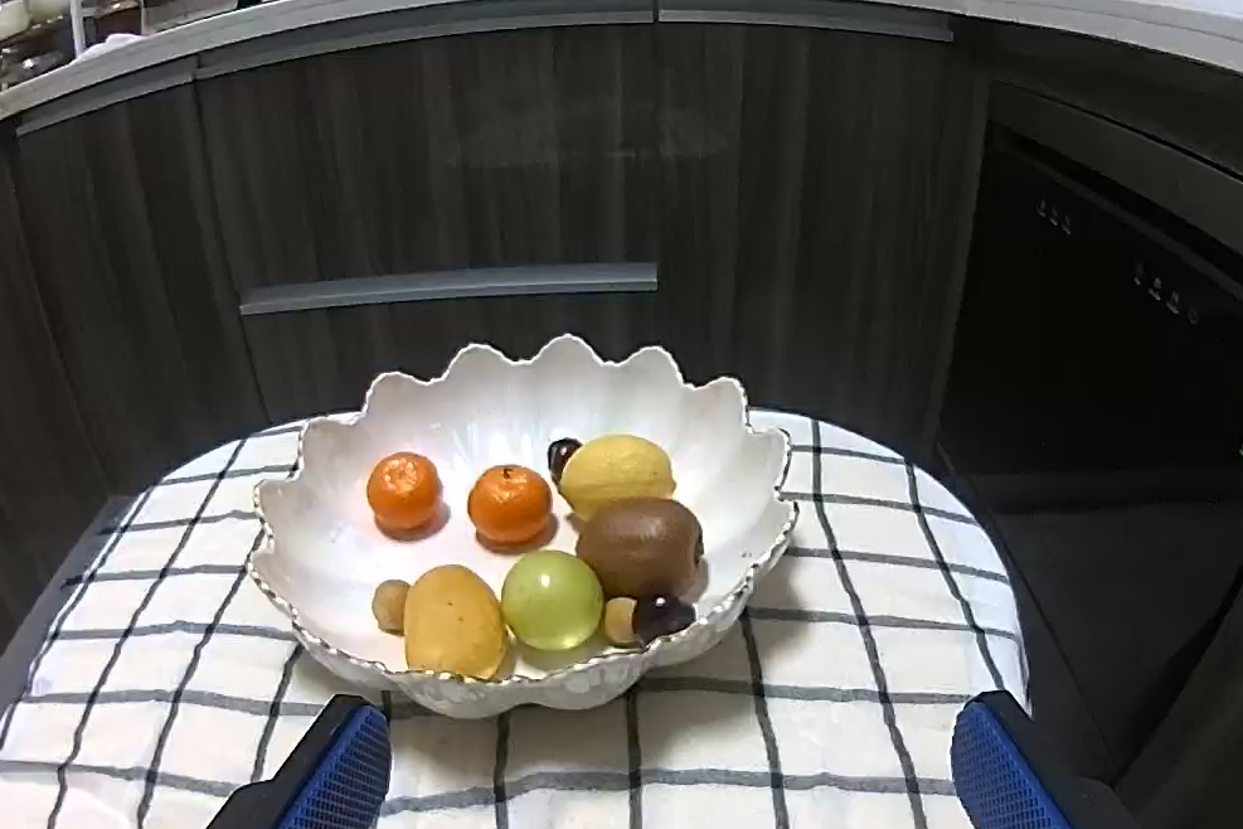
> After swapping the positions of the kiwi at pixel column 646, row 546 and the built-in dishwasher at pixel column 1150, row 318 in an editor, which side of the built-in dishwasher at pixel column 1150, row 318 is the kiwi at pixel column 646, row 546 on, left or right?
[A] left
[B] right
[B]
> Approaching the built-in dishwasher at pixel column 1150, row 318 to sweep it apart from the green round fruit at pixel column 548, row 591: come at it from the right or left, in camera terms?
[A] left
[B] right
[A]
> Suppose you list the objects from nearest to farthest relative to the camera. Is the built-in dishwasher at pixel column 1150, row 318 listed later than the kiwi at pixel column 646, row 546?
[A] no
[B] yes
[B]
